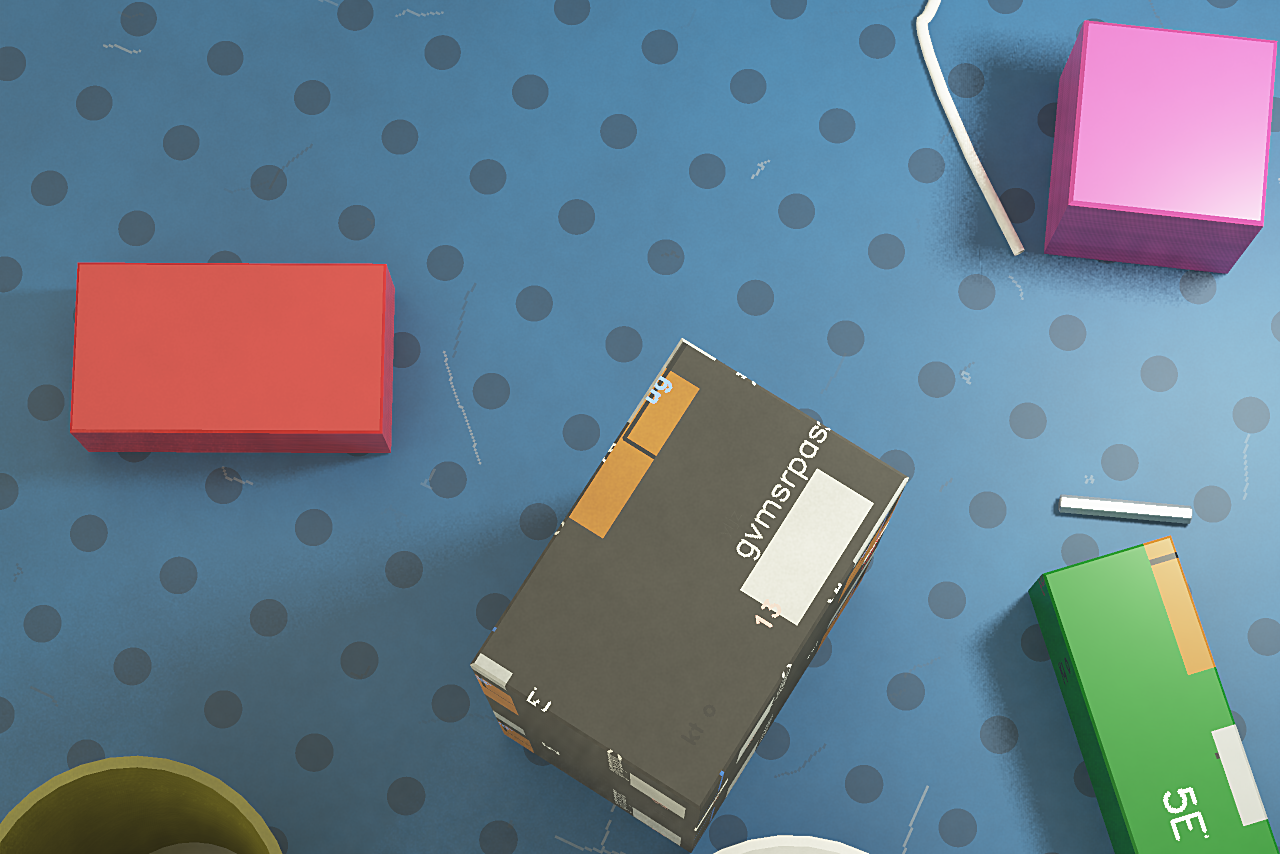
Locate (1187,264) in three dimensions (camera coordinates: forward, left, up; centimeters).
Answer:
(89.8, -16.7, 5.0)

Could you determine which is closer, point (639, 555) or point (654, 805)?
point (639, 555)

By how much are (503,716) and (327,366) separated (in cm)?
12.6

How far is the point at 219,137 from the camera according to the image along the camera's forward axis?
914 mm

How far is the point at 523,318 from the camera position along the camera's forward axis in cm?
90.2

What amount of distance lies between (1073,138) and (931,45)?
0.077 m

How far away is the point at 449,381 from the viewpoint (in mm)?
898

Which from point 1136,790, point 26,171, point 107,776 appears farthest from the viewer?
point 26,171

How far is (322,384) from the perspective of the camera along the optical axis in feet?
2.842

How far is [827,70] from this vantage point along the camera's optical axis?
3.011 feet

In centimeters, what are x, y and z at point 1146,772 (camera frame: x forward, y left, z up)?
(83.8, -14.4, -9.9)

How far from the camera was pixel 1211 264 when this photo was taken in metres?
0.895

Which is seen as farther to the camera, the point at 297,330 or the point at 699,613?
the point at 297,330

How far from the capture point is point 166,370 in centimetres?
86.7

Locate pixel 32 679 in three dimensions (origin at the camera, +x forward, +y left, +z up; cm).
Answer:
(88.0, 18.2, -7.6)

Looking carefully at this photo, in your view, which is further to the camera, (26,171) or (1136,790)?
(26,171)

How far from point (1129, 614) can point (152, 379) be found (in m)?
0.294

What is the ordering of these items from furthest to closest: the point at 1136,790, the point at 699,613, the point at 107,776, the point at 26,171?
the point at 26,171
the point at 1136,790
the point at 107,776
the point at 699,613

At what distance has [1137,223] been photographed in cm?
86.1

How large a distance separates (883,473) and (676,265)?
202mm

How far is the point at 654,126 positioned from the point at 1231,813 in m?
0.273

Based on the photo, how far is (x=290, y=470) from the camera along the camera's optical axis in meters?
0.893

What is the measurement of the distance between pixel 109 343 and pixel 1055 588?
0.287m
